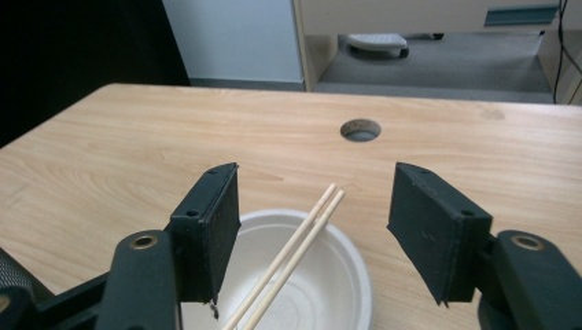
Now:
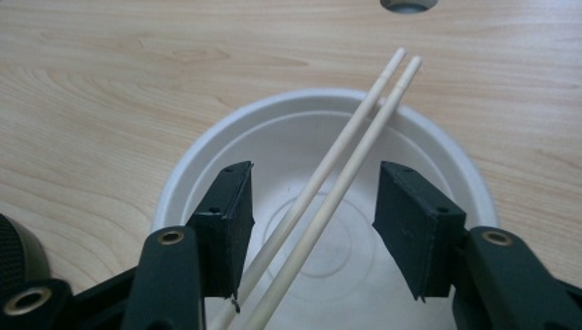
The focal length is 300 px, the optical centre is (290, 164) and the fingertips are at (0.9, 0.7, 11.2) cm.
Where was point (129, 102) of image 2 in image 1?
[150, 203]
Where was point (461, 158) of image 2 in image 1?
[359, 264]
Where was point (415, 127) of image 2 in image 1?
[335, 239]
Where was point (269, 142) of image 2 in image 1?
[245, 244]
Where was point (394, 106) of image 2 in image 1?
[323, 224]
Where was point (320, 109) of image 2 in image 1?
[279, 223]
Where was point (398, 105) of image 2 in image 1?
[326, 223]
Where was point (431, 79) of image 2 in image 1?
[369, 194]
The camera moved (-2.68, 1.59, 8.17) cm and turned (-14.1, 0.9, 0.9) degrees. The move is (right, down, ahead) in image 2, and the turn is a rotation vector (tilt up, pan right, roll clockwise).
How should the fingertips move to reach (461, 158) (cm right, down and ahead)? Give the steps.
Match in image 1: (359, 264)
Lens distortion: small
Corrected for the turn = (359, 264) rotated by (14.1, -0.9, -0.9) degrees = (352, 186)
Parallax in x = 352 - 461 = -109 px
Pixels from centre = 352 - 290 = 62 px
Depth = (focal length * move right - pixels from centre * move ahead) / parallax = (300 * (-2.68) - 62 * 8.17) / (-109) = (-804 - 506.54) / (-109) = -1310.54 / (-109) = 12.0 cm
Right of the camera = (x - centre x) * depth / focal length = (461 - 290) * 12.0 / 300 = 6.8 cm
Down from the camera = (y - centre y) * depth / focal length = (158 - 164) * 12.0 / 300 = -0.2 cm
From the fingertips = (right, down, depth) - fingertips = (6.8, -0.2, 12.0) - (0.9, 0.7, 11.2) = (5.9, -0.9, 0.8) cm
Between the fingers? no
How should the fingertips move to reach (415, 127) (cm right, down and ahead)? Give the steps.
Match in image 1: (335, 239)
Lens distortion: small
Corrected for the turn = (335, 239) rotated by (14.1, -0.9, -0.9) degrees = (329, 163)
Parallax in x = 329 - 415 = -86 px
Pixels from centre = 329 - 290 = 39 px
Depth = (focal length * move right - pixels from centre * move ahead) / parallax = (300 * (-2.68) - 39 * 8.17) / (-86) = (-804 - 318.63) / (-86) = -1122.63 / (-86) = 13.1 cm
Right of the camera = (x - centre x) * depth / focal length = (415 - 290) * 13.1 / 300 = 5.5 cm
Down from the camera = (y - centre y) * depth / focal length = (127 - 164) * 13.1 / 300 = -1.6 cm
From the fingertips = (right, down, depth) - fingertips = (5.5, -1.6, 13.1) - (0.9, 0.7, 11.2) = (4.6, -2.3, 1.9) cm
Between the fingers? no
